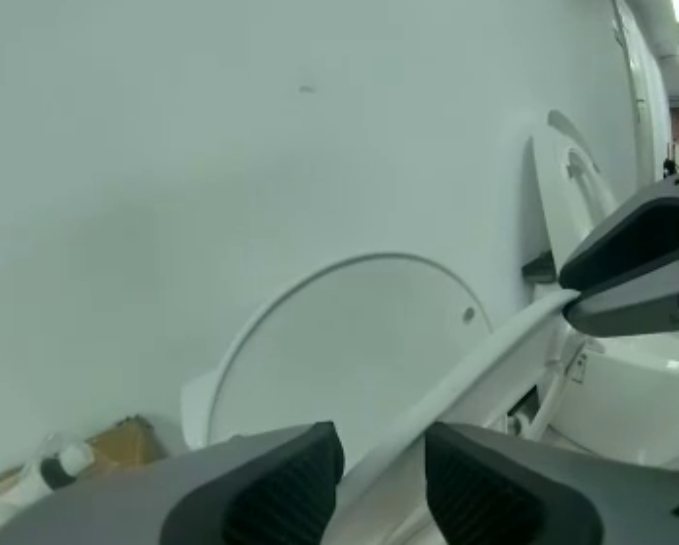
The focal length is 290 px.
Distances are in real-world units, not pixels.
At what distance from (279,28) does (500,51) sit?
62.8cm

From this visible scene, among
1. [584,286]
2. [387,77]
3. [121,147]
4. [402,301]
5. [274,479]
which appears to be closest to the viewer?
[274,479]

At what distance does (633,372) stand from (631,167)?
1985 mm

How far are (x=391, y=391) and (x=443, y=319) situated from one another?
0.097 m

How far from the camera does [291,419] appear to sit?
23.4 centimetres

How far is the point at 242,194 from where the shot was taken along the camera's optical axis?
1.337 feet

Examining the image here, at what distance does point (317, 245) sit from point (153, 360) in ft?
0.968

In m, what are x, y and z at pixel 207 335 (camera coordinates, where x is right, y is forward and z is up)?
(-0.190, 0.408, -0.089)

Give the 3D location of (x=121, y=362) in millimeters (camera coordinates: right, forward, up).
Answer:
(-302, 357, -121)

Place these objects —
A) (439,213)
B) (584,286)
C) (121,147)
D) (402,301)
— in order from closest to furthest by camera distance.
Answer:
1. (584,286)
2. (402,301)
3. (121,147)
4. (439,213)

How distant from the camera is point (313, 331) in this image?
0.241 meters

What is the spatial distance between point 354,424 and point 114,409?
354mm

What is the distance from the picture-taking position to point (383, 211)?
52.0 cm

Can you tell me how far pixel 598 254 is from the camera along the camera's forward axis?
153mm

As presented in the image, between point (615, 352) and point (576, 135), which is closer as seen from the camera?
point (615, 352)

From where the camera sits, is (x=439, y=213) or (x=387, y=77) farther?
(x=439, y=213)

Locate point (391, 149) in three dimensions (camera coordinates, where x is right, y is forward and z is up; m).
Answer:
(0.092, 0.511, 0.227)

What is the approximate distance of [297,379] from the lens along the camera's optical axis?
23.6 centimetres

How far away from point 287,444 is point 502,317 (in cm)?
83.4

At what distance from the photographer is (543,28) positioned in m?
0.729

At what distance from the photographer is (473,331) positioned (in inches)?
12.93

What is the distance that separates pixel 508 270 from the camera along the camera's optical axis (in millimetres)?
743

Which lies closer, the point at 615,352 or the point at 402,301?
the point at 402,301
